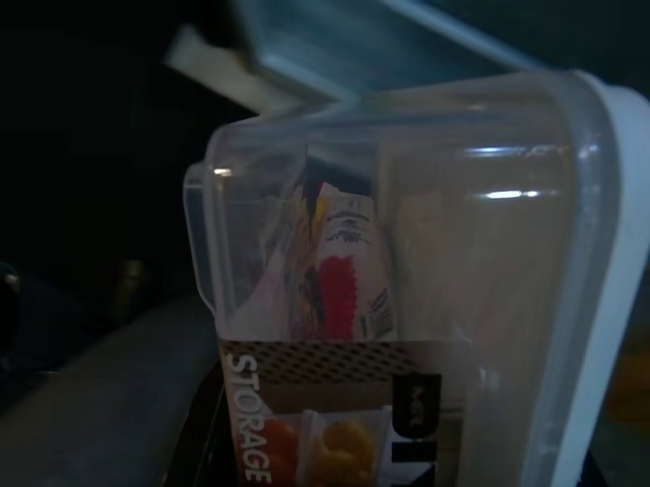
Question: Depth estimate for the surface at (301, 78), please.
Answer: Roughly 56.0 centimeters.

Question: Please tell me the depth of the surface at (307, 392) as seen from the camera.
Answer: The camera is 6.1 centimeters from the surface at (307, 392).

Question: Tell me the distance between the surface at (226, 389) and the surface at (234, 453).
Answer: Just about 1.1 centimeters.

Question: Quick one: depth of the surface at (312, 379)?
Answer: Approximately 6.0 centimeters.

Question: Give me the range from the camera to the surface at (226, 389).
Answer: Somewhere near 6.2 centimeters.

